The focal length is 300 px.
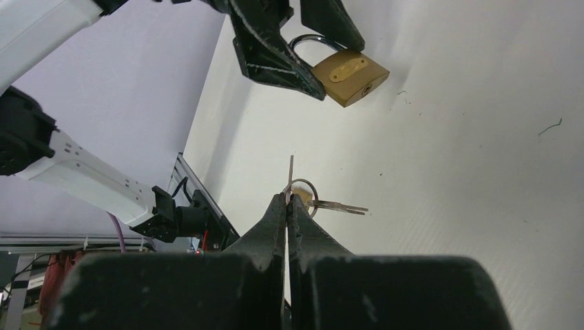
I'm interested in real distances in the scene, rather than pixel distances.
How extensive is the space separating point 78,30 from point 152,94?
512 mm

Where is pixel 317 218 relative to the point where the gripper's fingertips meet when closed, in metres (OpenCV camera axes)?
(0.037, 0.053, 0.242)

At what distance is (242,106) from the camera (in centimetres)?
60.7

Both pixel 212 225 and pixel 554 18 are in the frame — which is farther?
pixel 212 225

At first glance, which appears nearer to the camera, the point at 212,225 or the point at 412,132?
the point at 412,132

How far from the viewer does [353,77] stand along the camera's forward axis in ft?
0.908

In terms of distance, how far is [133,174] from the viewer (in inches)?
32.38

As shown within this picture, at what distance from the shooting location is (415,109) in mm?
307

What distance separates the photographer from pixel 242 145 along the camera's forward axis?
1.906ft

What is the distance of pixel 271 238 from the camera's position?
0.287 feet

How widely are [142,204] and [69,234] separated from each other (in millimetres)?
466

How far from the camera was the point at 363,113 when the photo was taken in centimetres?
36.0

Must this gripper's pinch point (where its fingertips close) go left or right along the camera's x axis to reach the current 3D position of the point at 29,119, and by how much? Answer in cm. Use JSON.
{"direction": "left", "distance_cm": 31.4}

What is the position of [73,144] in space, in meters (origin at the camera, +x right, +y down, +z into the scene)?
(-0.305, -0.031, 0.414)

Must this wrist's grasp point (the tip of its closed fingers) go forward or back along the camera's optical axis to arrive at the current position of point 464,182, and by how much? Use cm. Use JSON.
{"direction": "forward", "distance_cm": 11.0}

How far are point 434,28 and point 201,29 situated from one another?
64.4 centimetres

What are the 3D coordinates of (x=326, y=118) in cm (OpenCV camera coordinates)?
(5.0, -6.5, 40.8)

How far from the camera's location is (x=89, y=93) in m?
0.697

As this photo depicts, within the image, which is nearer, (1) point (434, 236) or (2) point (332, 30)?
(1) point (434, 236)

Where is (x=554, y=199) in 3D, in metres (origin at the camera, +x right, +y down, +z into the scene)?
(0.189, 0.024, 0.211)

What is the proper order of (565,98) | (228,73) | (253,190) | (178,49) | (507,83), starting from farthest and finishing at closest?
1. (178,49)
2. (228,73)
3. (253,190)
4. (507,83)
5. (565,98)

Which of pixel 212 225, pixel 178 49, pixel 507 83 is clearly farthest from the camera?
pixel 178 49

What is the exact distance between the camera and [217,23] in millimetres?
791

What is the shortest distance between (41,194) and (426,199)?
85.9 centimetres

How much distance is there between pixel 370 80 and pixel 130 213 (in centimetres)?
43.1

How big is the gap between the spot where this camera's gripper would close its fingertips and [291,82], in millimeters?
169

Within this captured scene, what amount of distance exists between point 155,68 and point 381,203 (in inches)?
26.89
